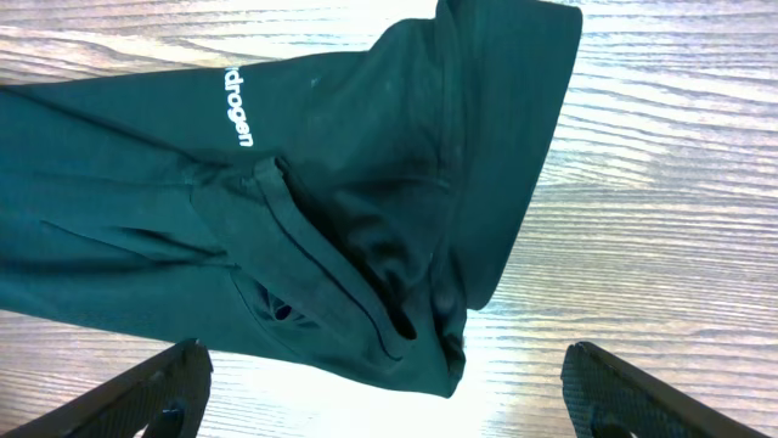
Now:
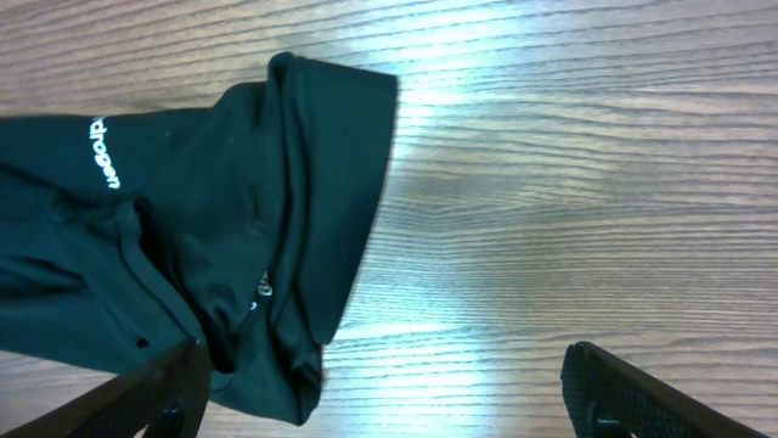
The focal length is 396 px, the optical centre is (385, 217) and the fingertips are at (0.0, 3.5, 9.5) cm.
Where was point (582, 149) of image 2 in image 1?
[634, 128]
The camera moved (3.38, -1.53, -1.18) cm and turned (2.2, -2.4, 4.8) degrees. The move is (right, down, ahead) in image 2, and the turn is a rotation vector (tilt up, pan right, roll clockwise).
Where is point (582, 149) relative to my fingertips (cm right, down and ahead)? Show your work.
In image 1: (634, 128)
Lens distortion: small
With the camera's turn undone = (634, 128) rotated by (-2.2, 2.4, -4.8) degrees = (647, 120)
Shift in x = 647 - 582 = 65 px
Pixels from centre = 647 - 385 = 262 px
Depth = (focal length · move right - pixels from centre · move ahead) / shift = (396 · 3.38 - 262 · (-1.18)) / 65 = (1338.48 - (-309.16)) / 65 = 1647.64 / 65 = 25.3 cm
Right of the camera ≈ 12.7 cm
Down from the camera ≈ -4.4 cm
Offset = (right, down, depth) - fingertips = (12.7, -4.4, 25.3) - (0.0, 3.5, 9.5) = (12.7, -7.9, 15.8) cm
Would the fingertips close on that exact spot? no
